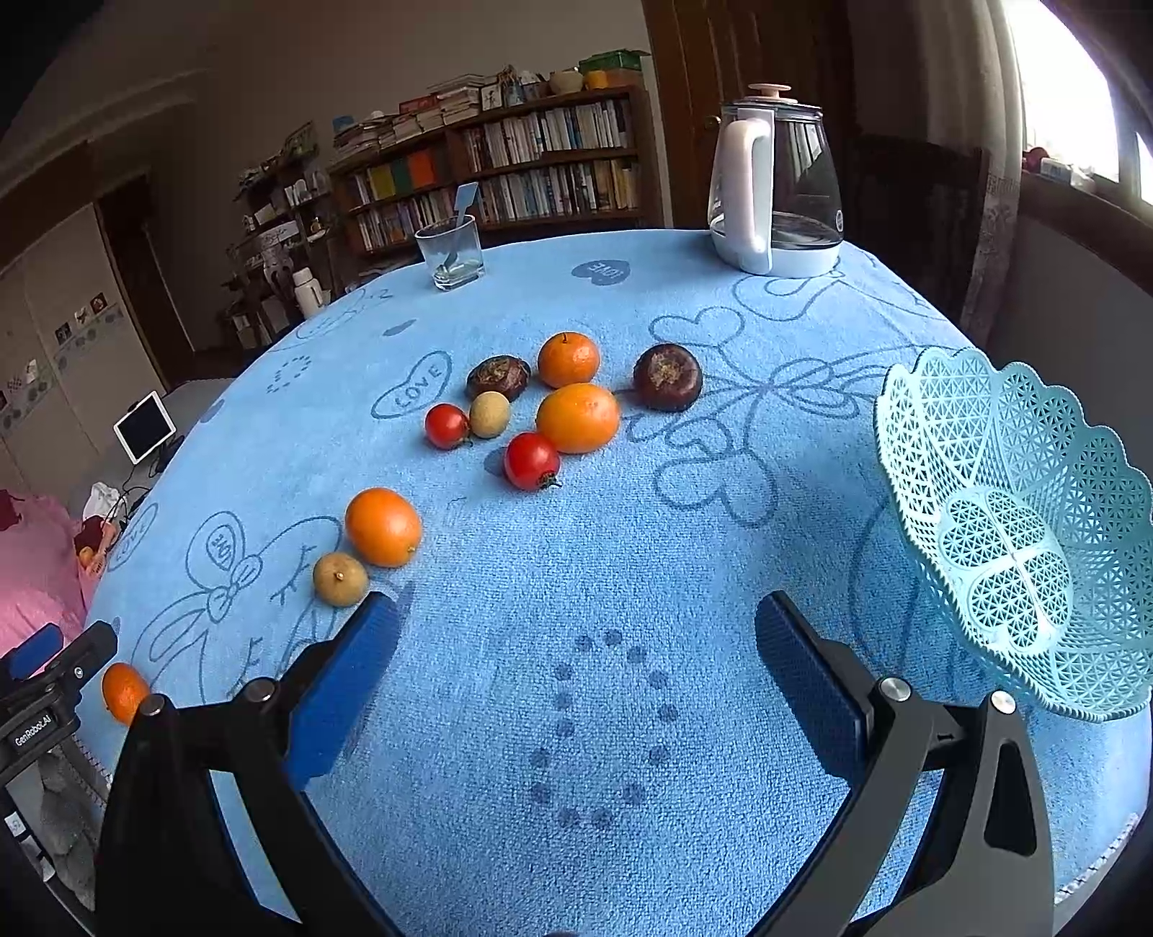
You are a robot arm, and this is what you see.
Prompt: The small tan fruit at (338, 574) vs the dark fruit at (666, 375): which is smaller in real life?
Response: small tan fruit

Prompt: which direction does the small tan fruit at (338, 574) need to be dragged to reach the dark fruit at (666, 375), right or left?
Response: right

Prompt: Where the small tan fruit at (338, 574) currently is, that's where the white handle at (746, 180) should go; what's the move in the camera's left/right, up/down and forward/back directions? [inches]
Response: 10.0 to the left, then 11.4 down, then 4.3 back

